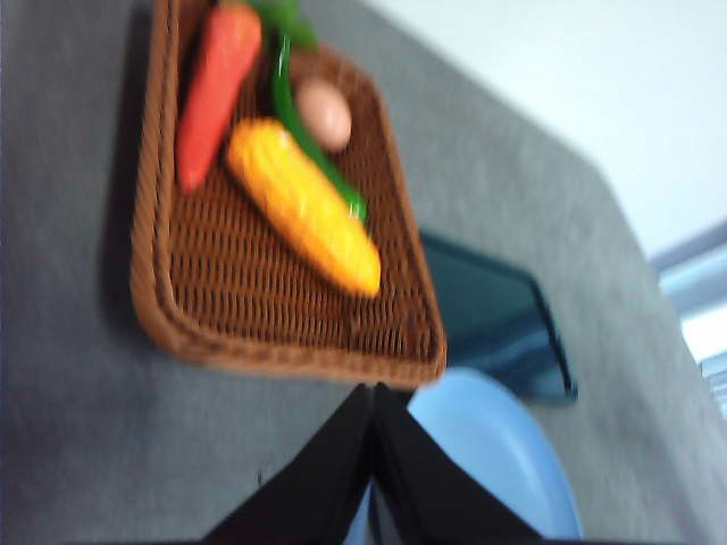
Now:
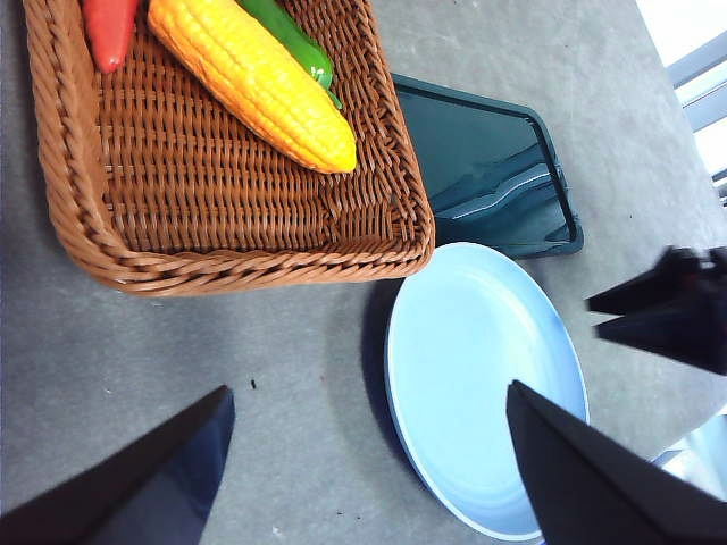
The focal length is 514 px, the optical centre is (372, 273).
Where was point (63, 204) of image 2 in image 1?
[143, 274]
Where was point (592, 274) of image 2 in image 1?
[586, 425]
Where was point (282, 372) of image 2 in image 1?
hidden
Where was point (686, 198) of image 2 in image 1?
[673, 373]
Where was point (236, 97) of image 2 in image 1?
[289, 218]
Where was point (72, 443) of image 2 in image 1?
[84, 505]
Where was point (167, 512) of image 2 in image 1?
on the gripper
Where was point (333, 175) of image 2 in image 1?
[357, 296]
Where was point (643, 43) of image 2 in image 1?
[626, 232]
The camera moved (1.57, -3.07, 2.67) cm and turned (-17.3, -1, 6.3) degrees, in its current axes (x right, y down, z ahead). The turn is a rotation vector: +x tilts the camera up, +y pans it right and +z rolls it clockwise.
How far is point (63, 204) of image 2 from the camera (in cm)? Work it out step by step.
In image 1: (143, 274)
Lens distortion: small
With the camera's turn undone = (143, 274) rotated by (17.3, 1, -6.3) degrees = (138, 141)
Shift in x = 138 − 63 = 75 px
Pixels from centre = 138 − 372 = -234 px
Depth = (focal length × move right − pixels from centre × move ahead) / shift = (514 × 1.57 − (-234) × 2.67) / 75 = (806.98 − (-624.78)) / 75 = 1431.76 / 75 = 19.1 cm
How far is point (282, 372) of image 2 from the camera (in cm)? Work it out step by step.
In image 1: hidden, so can't triangulate
Depth by eye ≈ 28.9 cm
